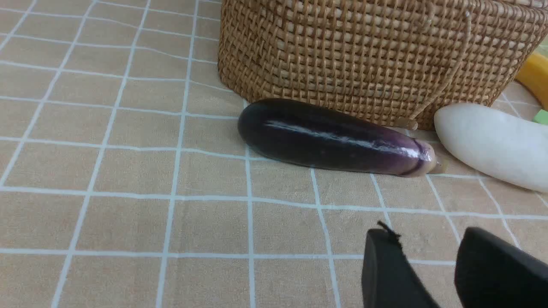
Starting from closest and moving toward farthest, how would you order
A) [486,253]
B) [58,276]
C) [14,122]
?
[486,253], [58,276], [14,122]

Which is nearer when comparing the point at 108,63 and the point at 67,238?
the point at 67,238

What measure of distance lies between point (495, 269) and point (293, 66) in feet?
0.715

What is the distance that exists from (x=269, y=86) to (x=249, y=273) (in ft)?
0.482

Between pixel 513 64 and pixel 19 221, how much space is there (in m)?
0.363

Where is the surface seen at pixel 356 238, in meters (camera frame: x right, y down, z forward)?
(0.056, 0.056, 0.270)

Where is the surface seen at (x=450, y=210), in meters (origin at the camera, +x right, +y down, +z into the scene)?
(0.140, 0.042, 0.312)

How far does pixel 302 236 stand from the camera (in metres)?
0.261

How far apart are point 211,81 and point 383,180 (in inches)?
7.10

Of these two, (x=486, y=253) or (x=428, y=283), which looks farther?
(x=428, y=283)

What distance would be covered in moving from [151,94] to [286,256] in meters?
0.182

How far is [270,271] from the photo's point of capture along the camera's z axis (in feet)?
0.780

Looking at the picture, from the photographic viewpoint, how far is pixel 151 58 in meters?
0.368

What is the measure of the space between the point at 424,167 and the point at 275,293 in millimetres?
164

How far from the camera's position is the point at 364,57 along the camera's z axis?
0.291m

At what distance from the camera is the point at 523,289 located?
90 mm

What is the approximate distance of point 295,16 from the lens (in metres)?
0.258

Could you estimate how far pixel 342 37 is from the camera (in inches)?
10.89

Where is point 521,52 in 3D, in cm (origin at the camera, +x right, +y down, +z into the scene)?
(18.9, -8.2, 30.0)

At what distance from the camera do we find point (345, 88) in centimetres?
30.8

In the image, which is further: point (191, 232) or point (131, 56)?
point (131, 56)

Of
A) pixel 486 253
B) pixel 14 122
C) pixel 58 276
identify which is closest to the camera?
pixel 486 253

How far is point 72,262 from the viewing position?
214 mm
